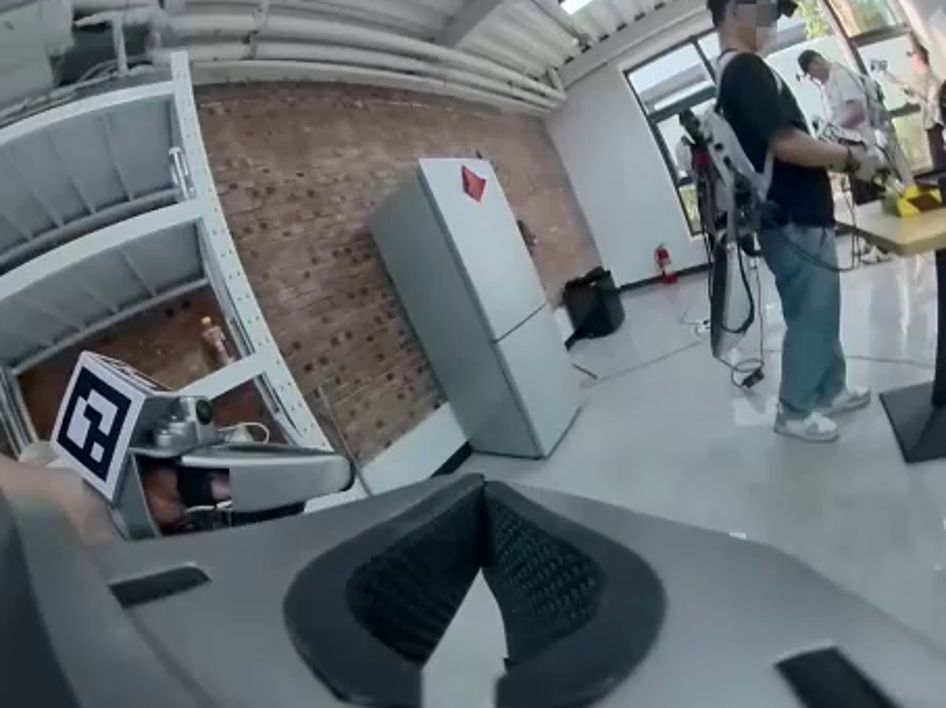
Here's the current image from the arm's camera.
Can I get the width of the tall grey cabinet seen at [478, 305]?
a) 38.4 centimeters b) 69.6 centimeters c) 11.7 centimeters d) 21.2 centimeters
b)
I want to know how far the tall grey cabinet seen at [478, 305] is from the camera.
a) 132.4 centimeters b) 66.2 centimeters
a)
